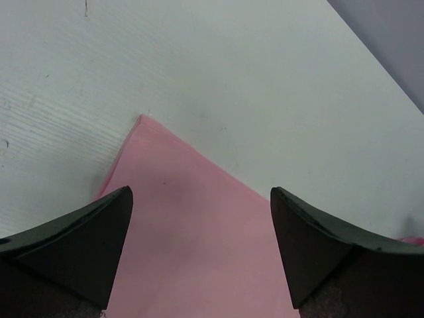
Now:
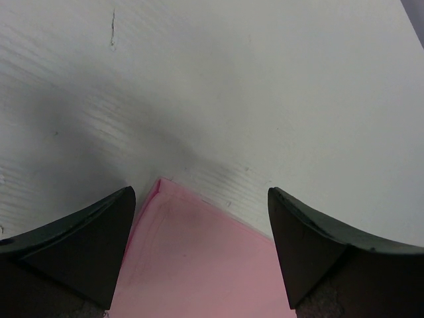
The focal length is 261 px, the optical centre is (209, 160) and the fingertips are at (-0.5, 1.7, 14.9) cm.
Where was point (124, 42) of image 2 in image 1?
[95, 16]
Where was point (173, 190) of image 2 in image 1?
[153, 127]
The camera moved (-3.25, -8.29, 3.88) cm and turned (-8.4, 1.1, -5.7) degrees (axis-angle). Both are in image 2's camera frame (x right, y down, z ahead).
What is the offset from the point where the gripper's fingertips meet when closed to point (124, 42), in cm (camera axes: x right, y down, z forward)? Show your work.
Same point in image 1: (95, 16)
Lens distortion: small
Without the rotation = (95, 16) rotated by (8.4, -1.1, 5.7) degrees = (95, -53)
Parallax in y = -53 - 42 = -95 px
Pixels from centre = -53 - 160 = -213 px
Depth = (focal length × move down - pixels from centre × move ahead) / parallax = (261 × (-8.29) - (-213) × 3.88) / (-95) = (-2163.69 - (-826.44)) / (-95) = -1337.25 / (-95) = 14.1 cm
Right of the camera = (x - centre x) × depth / focal length = (124 - 209) × 14.1 / 261 = -4.6 cm
Down from the camera = (y - centre y) × depth / focal length = (42 - 160) × 14.1 / 261 = -6.4 cm
Offset = (right, down, depth) - fingertips = (-4.6, -6.4, 14.1) - (-0.5, 1.7, 14.9) = (-4.1, -8.1, -0.8) cm
Is that point where the fingertips would close? no
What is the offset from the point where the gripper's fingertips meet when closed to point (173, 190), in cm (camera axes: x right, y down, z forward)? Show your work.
Same point in image 1: (153, 127)
Lens distortion: small
Without the rotation = (153, 127) rotated by (8.4, -1.1, 5.7) degrees = (152, 81)
Parallax in y = 81 - 190 = -109 px
Pixels from centre = 81 - 160 = -79 px
Depth = (focal length × move down - pixels from centre × move ahead) / parallax = (261 × (-8.29) - (-79) × 3.88) / (-109) = (-2163.69 - (-306.52)) / (-109) = -1857.17 / (-109) = 17.0 cm
Right of the camera = (x - centre x) × depth / focal length = (173 - 209) × 17.0 / 261 = -2.3 cm
Down from the camera = (y - centre y) × depth / focal length = (190 - 160) × 17.0 / 261 = 2.0 cm
Offset = (right, down, depth) - fingertips = (-2.3, 2.0, 17.0) - (-0.5, 1.7, 14.9) = (-1.8, 0.3, 2.1) cm
Is that point where the fingertips would close? maybe
